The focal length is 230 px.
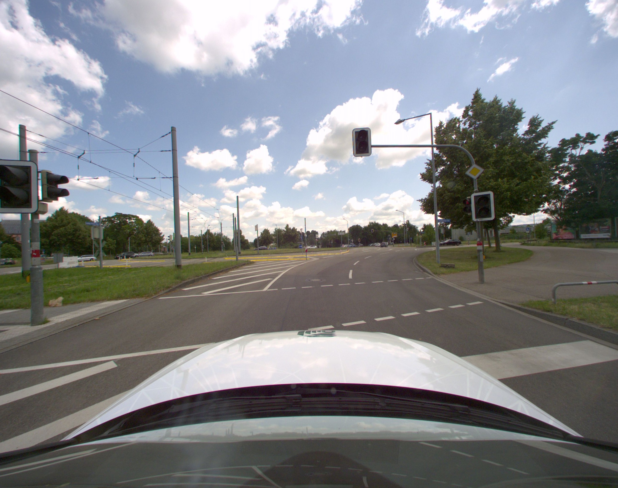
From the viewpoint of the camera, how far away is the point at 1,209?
4345 mm

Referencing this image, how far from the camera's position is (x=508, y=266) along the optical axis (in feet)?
39.9

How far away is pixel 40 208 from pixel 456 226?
88.4 ft

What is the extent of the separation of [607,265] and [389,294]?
1175cm

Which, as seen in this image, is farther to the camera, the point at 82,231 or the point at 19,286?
the point at 82,231

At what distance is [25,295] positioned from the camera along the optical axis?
832 cm

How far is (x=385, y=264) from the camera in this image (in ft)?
50.2

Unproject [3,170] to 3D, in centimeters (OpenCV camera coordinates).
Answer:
(-569, -132, 425)

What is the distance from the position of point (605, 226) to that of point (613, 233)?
1342mm

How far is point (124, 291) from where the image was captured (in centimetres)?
726

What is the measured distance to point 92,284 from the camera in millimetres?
9383

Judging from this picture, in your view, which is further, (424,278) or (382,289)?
(424,278)

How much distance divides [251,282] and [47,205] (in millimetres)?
5791

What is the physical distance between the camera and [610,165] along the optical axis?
107 ft

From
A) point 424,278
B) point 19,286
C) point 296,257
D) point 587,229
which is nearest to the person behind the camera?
point 424,278

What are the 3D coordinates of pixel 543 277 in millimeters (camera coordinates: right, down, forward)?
(8449, 1264, 8489)

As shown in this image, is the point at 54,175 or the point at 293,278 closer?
the point at 54,175

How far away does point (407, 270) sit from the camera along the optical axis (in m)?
12.3

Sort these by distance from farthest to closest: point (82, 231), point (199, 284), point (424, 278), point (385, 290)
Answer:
point (82, 231) → point (424, 278) → point (199, 284) → point (385, 290)

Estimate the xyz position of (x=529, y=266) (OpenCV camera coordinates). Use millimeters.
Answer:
(10715, 1171, 11450)

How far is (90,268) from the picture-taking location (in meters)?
18.0

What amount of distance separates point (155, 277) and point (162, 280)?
2001 millimetres

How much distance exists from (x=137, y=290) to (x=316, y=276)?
6464mm
